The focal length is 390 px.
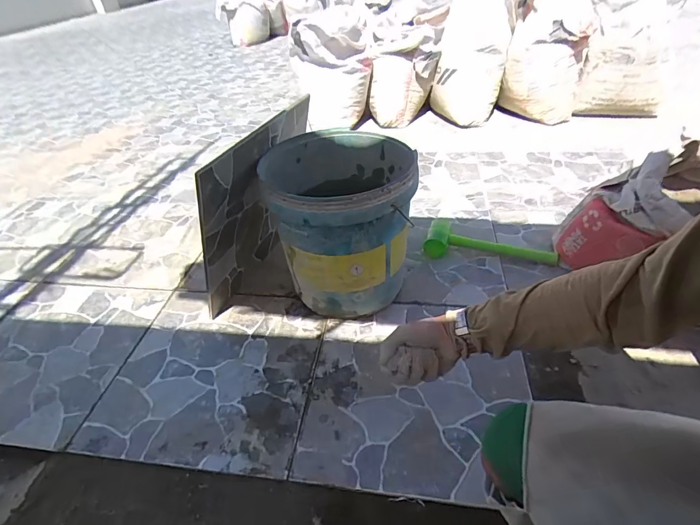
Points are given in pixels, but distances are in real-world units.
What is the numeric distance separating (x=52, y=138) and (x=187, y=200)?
98.4 centimetres

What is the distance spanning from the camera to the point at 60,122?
1862mm

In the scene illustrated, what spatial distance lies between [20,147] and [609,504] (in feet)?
7.303

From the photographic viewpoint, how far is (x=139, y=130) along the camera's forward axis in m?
1.717

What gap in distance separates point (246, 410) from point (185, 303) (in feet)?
1.131

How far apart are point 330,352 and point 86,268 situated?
2.405 feet

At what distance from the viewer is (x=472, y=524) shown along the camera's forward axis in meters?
0.562

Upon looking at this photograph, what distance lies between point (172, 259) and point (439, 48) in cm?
120.9

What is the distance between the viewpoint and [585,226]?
84.9cm

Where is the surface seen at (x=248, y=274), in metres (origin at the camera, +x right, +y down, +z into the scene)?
(-0.251, 0.030, 0.964)

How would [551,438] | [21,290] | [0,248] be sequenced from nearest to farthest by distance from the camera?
[551,438] → [21,290] → [0,248]

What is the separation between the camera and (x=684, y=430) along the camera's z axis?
405 millimetres

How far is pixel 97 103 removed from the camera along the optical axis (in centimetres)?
203.9

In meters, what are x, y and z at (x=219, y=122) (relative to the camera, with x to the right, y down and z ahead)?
(-0.578, -0.621, 1.719)

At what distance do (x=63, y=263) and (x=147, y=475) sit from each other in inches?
28.06

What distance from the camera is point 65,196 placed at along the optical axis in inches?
51.92

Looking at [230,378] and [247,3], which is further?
[247,3]

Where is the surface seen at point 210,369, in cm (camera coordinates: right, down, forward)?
(-28.2, 21.8, 78.8)

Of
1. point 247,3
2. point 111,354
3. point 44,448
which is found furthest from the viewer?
point 247,3

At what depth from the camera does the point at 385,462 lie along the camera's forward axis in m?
0.626

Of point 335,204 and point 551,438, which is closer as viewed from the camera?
point 551,438

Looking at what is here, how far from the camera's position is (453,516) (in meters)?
0.569

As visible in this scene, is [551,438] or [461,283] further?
[461,283]
